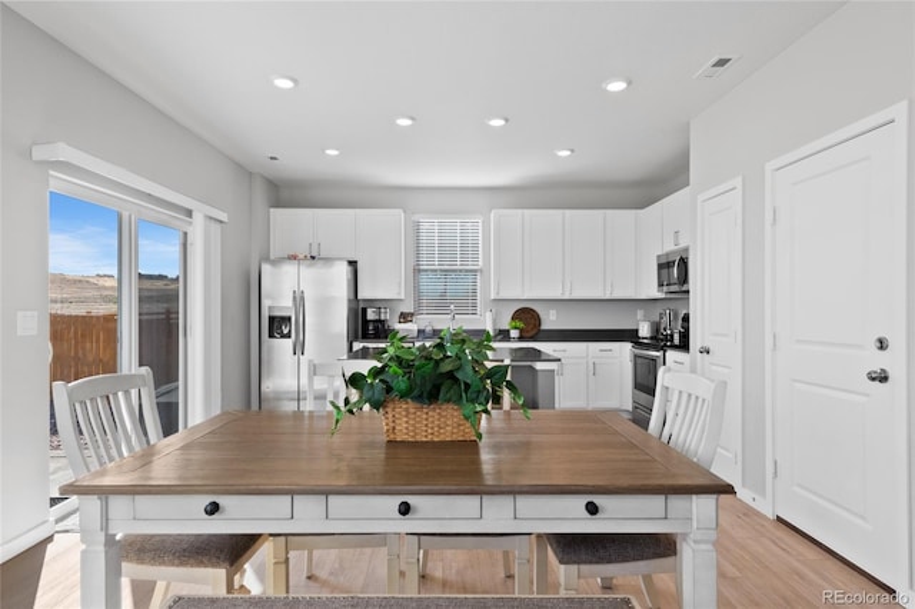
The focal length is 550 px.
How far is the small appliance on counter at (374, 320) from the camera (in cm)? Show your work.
Edges: (374, 306), (374, 339)
Actual size ~ 36.5 cm
Apparent size = 339 - 306 = 33 px
Depth = focal length * actual size / apparent size = 550 * 36.5 / 33 = 608.3 cm
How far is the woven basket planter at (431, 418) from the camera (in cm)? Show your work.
Edges: (382, 420), (481, 420)
Actual size ~ 29.6 cm
Apparent size = 481 - 382 = 99 px
Depth = focal length * actual size / apparent size = 550 * 29.6 / 99 = 164.4 cm
